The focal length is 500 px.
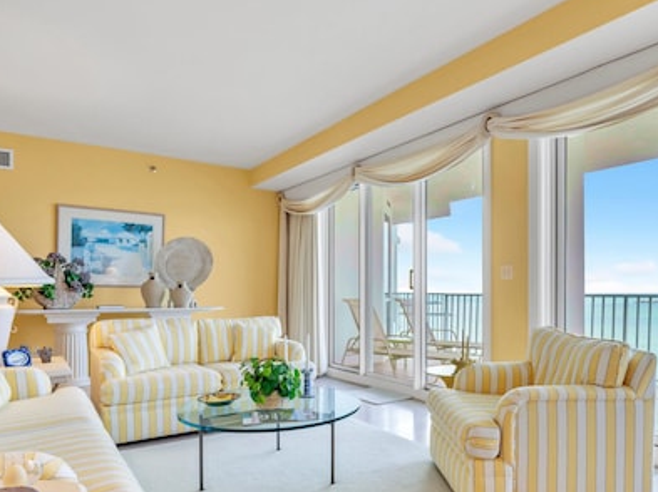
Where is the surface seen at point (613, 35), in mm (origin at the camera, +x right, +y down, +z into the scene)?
(1542, -1125, 2656)

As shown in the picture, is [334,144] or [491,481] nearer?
[491,481]

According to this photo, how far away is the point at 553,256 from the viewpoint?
344 centimetres

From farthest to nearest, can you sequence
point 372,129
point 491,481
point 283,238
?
point 283,238 > point 372,129 > point 491,481

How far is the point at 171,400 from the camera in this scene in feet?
12.0

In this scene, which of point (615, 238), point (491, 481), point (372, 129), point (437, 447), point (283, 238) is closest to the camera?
point (491, 481)

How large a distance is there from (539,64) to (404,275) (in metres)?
2.50

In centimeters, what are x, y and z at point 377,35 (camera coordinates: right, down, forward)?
(32, -126, 321)

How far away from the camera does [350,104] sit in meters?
4.37

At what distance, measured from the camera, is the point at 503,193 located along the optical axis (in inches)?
149

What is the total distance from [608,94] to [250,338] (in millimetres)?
3379

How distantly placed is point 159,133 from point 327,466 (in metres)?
3.75

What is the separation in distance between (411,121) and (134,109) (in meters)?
2.35

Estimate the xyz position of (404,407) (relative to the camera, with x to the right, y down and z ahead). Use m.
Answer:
(0.68, 1.46, 4.28)

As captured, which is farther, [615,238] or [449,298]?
[449,298]

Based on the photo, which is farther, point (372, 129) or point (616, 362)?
point (372, 129)

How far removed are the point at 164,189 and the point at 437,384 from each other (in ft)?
12.5

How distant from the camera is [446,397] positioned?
268 centimetres

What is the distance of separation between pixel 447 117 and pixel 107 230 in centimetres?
381

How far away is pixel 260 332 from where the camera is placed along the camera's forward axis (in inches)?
183

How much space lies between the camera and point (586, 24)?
261 centimetres

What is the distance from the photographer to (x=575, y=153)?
11.3 feet

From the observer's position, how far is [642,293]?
9.72 feet
